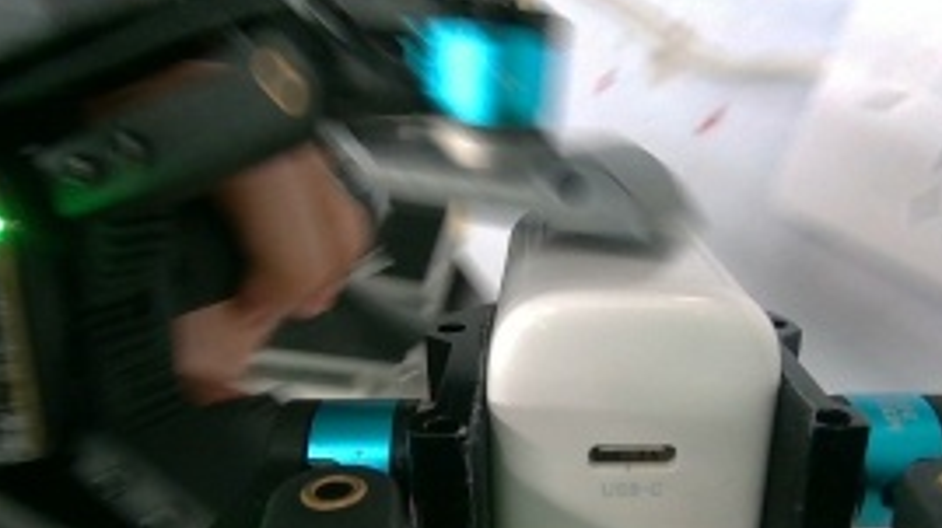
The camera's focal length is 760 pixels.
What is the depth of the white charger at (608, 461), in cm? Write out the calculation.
Real size ≈ 3.0 cm
Opposite edges: (492, 461), (765, 461)
Size in the image = 765 - 492 = 273 px
Distance = focal length * real size / size in the image = 760 * 3.0 / 273 = 8.4 cm
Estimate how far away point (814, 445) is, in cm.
7.7
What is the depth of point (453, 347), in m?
0.098
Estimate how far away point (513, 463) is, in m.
0.084
